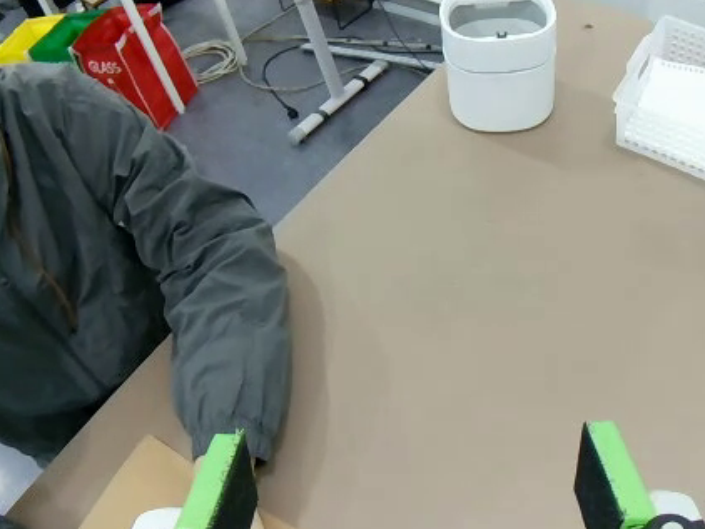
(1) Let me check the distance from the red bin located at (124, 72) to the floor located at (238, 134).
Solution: approximately 20.2 inches
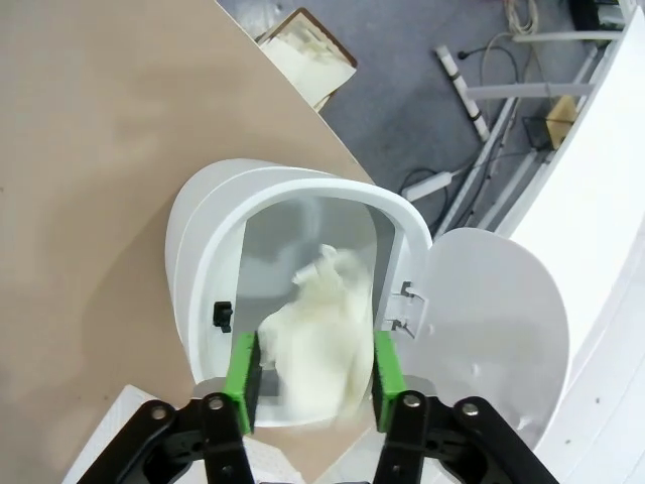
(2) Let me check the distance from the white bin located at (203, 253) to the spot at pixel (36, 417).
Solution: approximately 11.0 inches
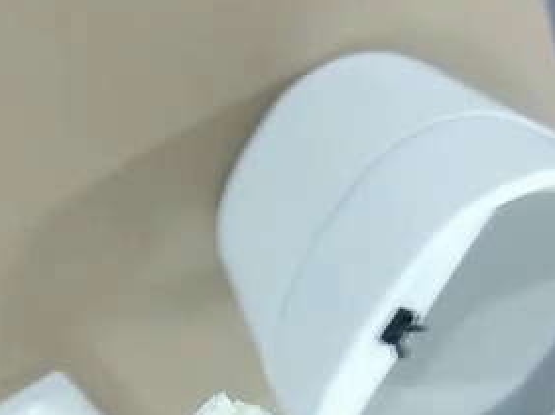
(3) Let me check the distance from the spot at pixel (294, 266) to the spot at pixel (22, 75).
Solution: approximately 5.1 inches
